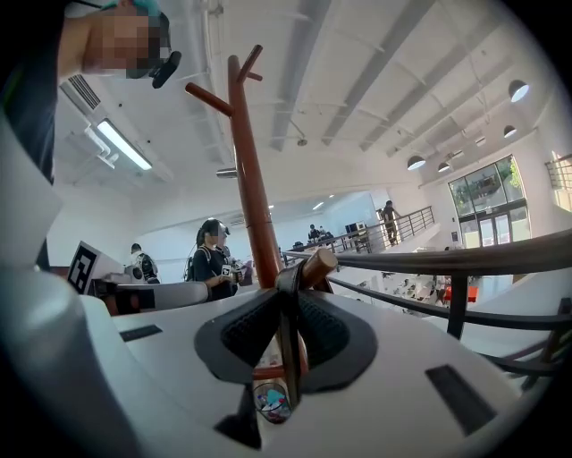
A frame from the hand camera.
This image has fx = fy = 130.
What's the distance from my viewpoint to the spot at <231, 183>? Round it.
127 inches.

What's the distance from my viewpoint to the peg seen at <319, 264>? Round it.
4 inches.

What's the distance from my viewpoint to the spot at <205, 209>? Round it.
120 inches.

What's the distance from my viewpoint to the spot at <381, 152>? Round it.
163 inches.

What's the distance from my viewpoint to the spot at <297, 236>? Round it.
186 inches.

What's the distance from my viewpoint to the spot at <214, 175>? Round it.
122 inches.

